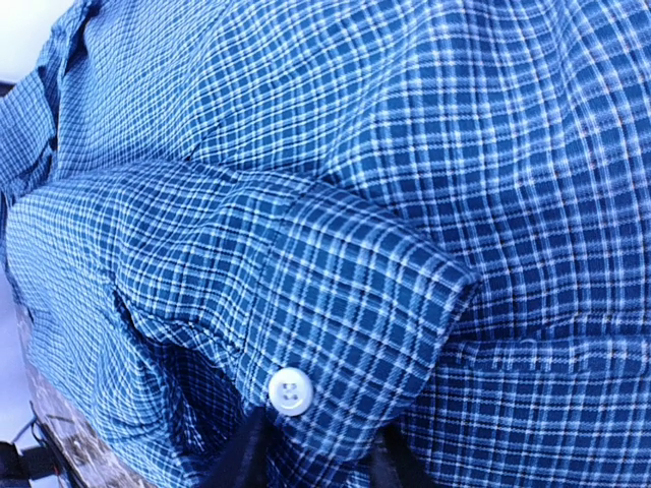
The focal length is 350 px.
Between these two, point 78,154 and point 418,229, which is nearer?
point 418,229

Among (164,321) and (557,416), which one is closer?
(557,416)

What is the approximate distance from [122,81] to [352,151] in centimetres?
18.3

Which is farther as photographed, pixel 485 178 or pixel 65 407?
pixel 65 407

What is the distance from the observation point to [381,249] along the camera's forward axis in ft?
0.242

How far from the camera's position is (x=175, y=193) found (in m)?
0.124

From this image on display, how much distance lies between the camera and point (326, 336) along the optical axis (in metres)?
0.076

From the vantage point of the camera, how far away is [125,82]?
18.3 cm

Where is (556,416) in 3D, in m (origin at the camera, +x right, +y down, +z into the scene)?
(0.057, 0.041, 0.062)

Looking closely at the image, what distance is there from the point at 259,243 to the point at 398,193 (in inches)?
1.57

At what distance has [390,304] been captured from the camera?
0.232ft

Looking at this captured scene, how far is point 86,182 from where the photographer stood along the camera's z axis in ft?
0.499

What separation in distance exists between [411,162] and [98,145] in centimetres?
21.7

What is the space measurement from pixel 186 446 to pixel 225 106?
145 millimetres

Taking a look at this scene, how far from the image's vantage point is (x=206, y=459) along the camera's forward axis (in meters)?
0.126

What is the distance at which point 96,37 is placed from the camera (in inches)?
8.30

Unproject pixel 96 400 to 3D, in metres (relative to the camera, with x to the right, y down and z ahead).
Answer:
(-0.110, 0.078, 0.139)

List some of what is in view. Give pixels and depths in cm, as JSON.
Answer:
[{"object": "blue shirt cuff", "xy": [345, 294], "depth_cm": 7.6}]
